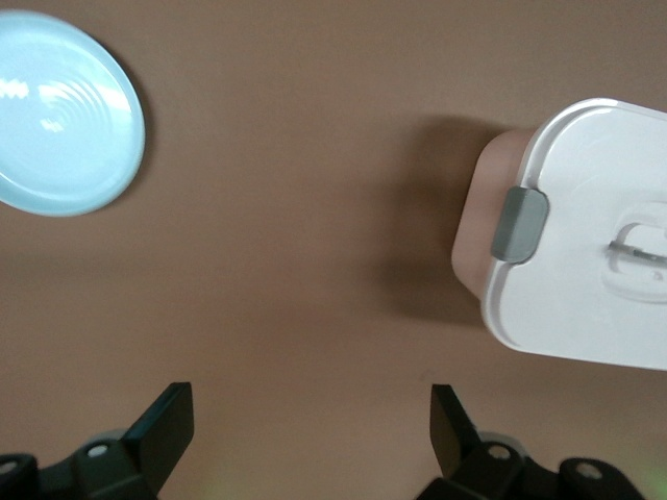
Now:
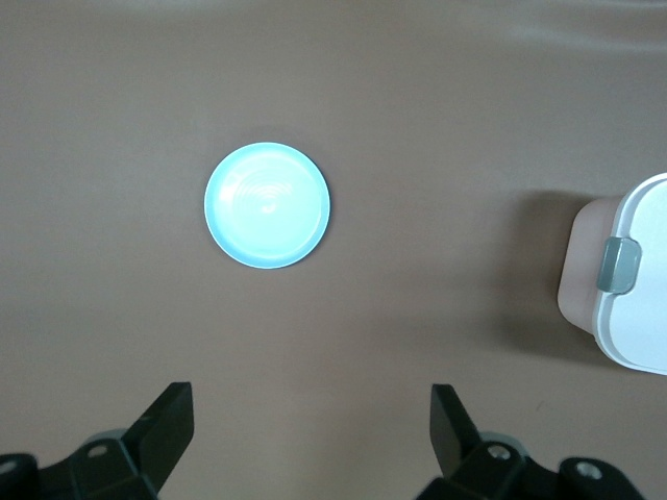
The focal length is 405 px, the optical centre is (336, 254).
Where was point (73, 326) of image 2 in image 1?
out of view
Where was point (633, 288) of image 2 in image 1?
[533, 256]
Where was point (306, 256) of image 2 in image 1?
[119, 197]
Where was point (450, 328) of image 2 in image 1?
[321, 290]
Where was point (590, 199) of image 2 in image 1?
[500, 130]
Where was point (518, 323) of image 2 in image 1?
[404, 283]
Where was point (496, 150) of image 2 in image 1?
[387, 54]
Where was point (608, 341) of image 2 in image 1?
[495, 319]
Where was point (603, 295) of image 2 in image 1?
[497, 263]
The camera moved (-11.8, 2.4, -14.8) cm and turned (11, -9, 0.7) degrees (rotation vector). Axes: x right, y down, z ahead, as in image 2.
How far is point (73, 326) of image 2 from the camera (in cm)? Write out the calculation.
Same point in image 1: out of view, so can't triangulate
Estimated depth ≈ 62.6 cm
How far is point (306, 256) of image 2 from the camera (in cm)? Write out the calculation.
Same point in image 1: (119, 197)
Lens distortion: small
Corrected for the turn = (119, 197) rotated by (-11, 9, -0.7) degrees = (196, 279)
Parallax in x = 196 - 306 = -110 px
Pixels from centre = 196 - 336 = -140 px
Depth = (focal length · move right - pixels from centre · move ahead) / parallax = (405 · (-11.8) - (-140) · (-14.8)) / (-110) = (-4779 - 2072) / (-110) = -6851 / (-110) = 62.3 cm
